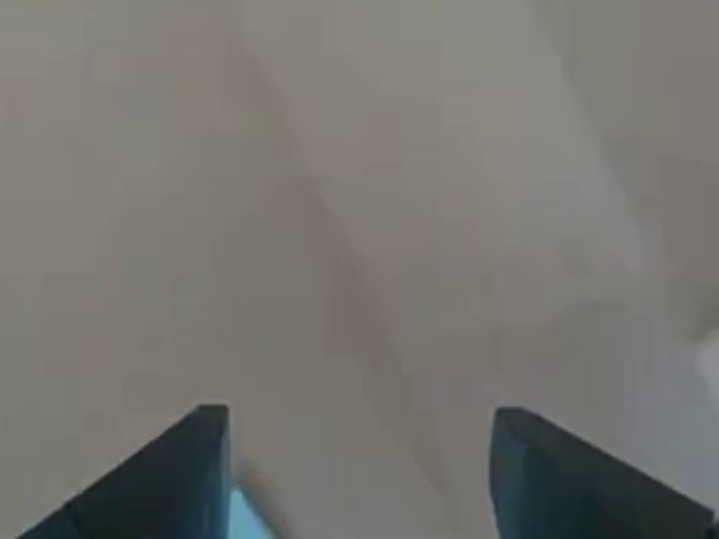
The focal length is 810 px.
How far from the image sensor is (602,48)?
0.146m

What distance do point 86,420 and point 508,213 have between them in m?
0.088

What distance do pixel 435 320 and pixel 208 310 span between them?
0.042 metres

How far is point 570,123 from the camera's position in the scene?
14.7cm

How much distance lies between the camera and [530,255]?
14.9cm

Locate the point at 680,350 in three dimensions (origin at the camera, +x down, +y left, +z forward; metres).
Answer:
(0.015, -0.057, 0.150)

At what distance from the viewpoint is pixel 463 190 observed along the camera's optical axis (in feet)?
0.486

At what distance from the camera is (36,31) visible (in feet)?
0.477

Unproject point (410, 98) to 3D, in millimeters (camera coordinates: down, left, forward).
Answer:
(-30, -9, 147)

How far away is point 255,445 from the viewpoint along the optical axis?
5.99 inches

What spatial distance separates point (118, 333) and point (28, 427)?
0.088 ft

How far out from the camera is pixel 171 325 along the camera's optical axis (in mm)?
150

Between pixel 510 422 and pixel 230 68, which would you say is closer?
pixel 510 422

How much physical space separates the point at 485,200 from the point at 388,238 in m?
0.018

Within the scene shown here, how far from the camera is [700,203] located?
14.8 cm

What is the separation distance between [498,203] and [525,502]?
0.222 ft

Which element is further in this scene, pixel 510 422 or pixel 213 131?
pixel 213 131

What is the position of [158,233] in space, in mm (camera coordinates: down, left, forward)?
(-7, 37, 149)

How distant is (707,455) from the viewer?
152mm

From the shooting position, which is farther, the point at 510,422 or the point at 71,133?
the point at 71,133
